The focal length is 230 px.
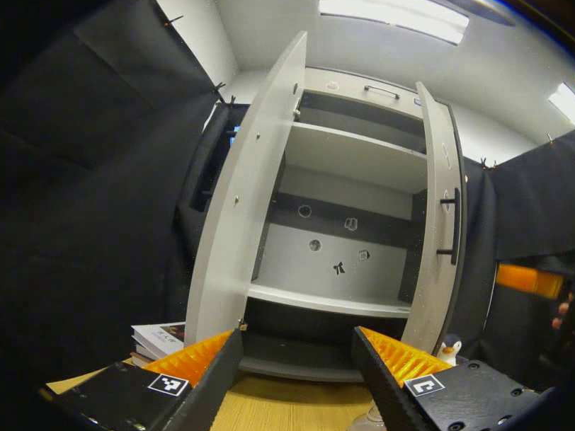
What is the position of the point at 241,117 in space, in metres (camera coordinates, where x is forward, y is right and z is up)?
(1.139, -0.258, 0.626)

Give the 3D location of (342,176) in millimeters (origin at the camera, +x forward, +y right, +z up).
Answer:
(750, 186, 153)

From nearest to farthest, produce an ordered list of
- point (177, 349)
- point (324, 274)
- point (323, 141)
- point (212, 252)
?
point (212, 252) → point (177, 349) → point (323, 141) → point (324, 274)

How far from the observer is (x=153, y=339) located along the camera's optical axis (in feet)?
1.30

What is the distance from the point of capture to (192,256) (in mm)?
902

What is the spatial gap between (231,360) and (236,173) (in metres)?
0.20

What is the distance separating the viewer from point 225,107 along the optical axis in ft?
3.81

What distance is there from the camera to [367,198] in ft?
2.40

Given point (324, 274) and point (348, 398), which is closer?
point (348, 398)

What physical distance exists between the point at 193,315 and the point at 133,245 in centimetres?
71.7

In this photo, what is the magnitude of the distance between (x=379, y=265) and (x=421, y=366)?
66.8 centimetres

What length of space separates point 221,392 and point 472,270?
1.29m

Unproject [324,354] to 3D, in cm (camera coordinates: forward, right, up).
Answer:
(52.4, 10.2, -44.9)

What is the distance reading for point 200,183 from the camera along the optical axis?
3.220ft

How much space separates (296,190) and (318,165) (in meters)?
0.12

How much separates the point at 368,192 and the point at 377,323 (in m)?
0.51

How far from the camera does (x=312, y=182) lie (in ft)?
2.46

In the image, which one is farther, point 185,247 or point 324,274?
point 185,247

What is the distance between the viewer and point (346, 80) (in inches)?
23.39

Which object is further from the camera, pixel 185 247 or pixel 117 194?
pixel 185 247

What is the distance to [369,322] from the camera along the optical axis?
0.63 meters

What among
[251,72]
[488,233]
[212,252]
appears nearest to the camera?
[212,252]

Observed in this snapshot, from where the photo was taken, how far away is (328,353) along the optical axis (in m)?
0.54
